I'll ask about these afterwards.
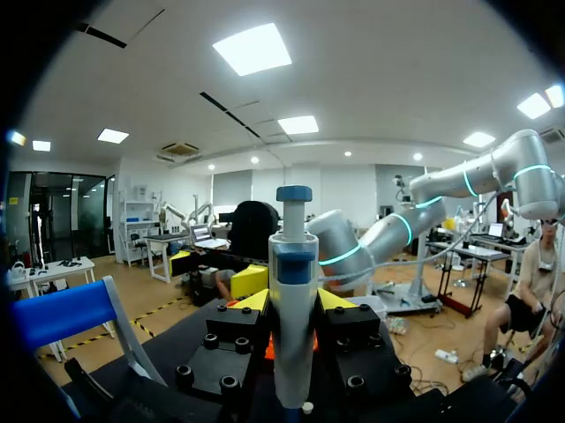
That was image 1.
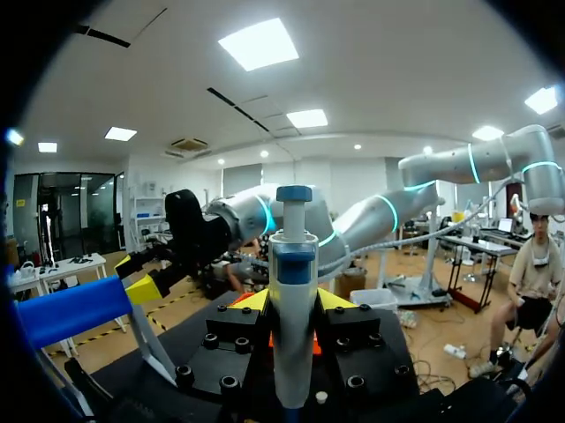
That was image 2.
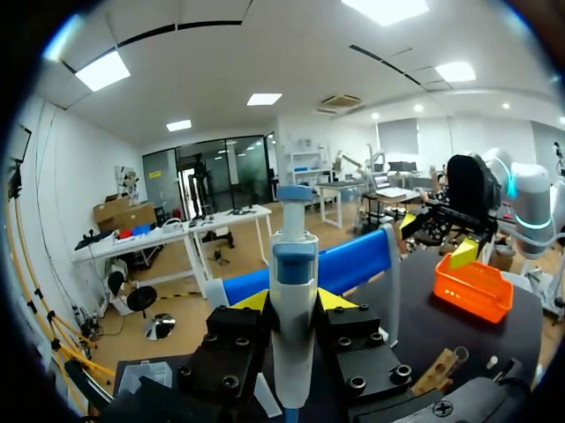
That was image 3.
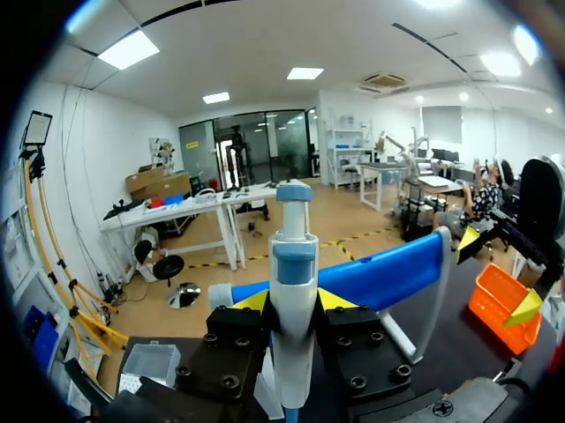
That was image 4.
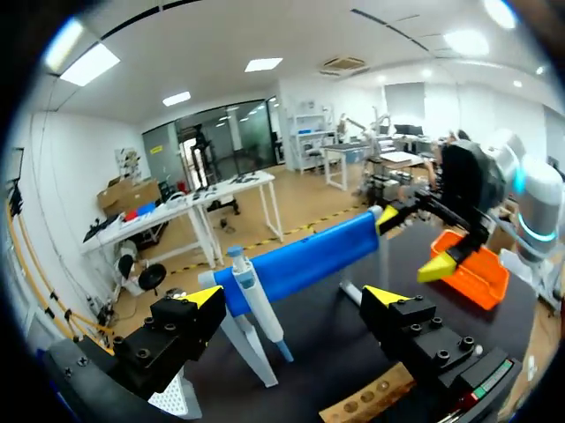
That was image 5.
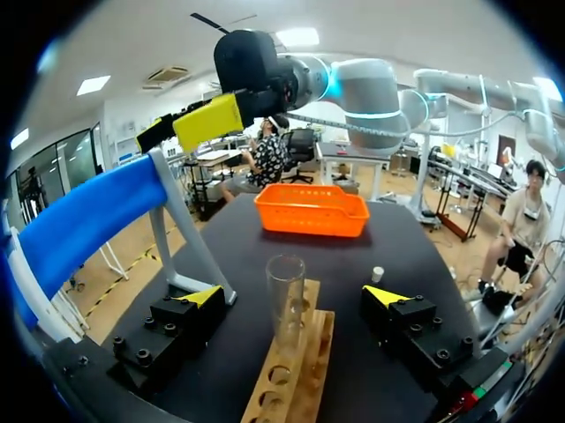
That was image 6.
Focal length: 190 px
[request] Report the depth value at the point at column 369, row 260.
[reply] about 0.4 meters
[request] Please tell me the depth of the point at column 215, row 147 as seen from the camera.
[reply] about 4.8 meters
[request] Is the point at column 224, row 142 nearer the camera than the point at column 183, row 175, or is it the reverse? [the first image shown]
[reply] the point at column 224, row 142
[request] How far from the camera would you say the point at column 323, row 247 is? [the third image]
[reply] about 2.6 meters
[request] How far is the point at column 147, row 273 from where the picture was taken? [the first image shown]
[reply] about 2.7 meters
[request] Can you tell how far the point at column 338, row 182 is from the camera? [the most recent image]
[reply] about 2.4 meters
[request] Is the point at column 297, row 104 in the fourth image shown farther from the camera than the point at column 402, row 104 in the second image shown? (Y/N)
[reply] Y
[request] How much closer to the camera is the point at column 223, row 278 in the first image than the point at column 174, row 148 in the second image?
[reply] 1.6 meters
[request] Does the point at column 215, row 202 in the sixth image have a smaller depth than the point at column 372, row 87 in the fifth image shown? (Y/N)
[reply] Y
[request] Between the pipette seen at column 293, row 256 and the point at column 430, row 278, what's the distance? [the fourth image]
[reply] about 0.2 meters
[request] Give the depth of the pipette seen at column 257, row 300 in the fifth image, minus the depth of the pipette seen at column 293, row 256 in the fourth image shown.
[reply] 0.1 meters
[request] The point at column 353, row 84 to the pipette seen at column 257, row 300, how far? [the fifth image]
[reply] about 6.1 meters
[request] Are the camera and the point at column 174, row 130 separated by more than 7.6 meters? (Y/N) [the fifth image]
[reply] N
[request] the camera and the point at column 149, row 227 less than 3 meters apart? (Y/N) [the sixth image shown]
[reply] Y
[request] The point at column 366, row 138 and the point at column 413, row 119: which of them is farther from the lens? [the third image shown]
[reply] the point at column 366, row 138
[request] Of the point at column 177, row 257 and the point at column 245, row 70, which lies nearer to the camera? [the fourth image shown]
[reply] the point at column 177, row 257
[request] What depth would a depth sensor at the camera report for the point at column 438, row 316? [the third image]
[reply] about 0.3 meters
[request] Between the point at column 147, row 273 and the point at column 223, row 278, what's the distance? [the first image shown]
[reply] about 2.2 meters
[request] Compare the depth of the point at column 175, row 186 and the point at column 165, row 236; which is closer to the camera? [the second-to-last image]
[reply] the point at column 165, row 236
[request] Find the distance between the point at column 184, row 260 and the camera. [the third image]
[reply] about 2.5 meters
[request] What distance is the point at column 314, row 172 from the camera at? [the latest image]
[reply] about 3.7 meters
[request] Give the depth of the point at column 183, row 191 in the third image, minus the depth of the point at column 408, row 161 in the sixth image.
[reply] 0.7 meters
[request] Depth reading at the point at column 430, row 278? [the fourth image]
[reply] about 0.2 meters
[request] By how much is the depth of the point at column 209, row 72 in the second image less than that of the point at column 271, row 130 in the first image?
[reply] 1.8 meters
